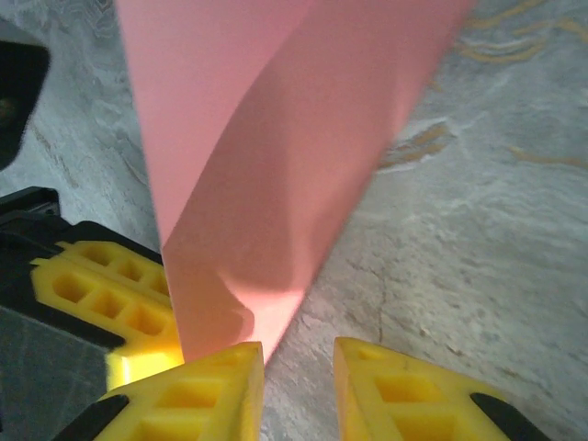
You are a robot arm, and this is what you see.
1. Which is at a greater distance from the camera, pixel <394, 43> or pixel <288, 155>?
pixel <288, 155>
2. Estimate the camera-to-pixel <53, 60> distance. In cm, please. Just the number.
22.5
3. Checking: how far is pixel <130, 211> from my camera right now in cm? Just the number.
18.3
